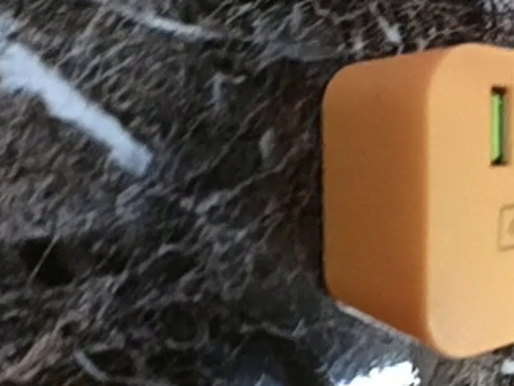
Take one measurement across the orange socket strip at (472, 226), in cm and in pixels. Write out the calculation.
Physical span ≈ 4.8 cm
Opposite edges: (459, 357), (492, 48)
Apparent span = √((492 - 459)² + (357 - 48)²) = 311 px
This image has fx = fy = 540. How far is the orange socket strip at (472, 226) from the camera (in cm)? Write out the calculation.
Depth = focal length · physical span / apparent span = 540 · 4.8 / 311 = 8.3 cm
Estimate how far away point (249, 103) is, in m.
0.094
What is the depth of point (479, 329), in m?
0.081
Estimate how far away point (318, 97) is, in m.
0.100
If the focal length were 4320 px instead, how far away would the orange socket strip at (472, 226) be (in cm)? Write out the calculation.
Depth = focal length · physical span / apparent span = 4320 · 4.8 / 311 = 66.7 cm
